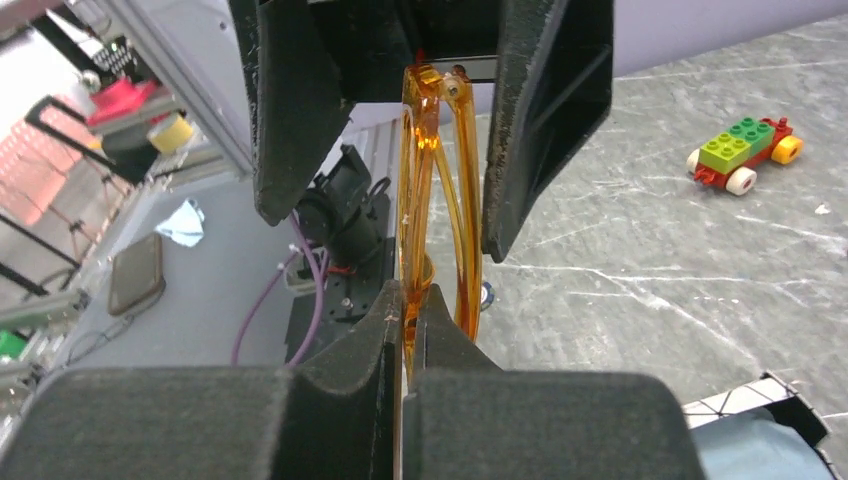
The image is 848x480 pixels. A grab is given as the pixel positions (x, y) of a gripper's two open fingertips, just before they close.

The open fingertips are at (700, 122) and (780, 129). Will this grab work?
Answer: No

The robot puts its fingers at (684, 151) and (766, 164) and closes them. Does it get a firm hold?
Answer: Yes

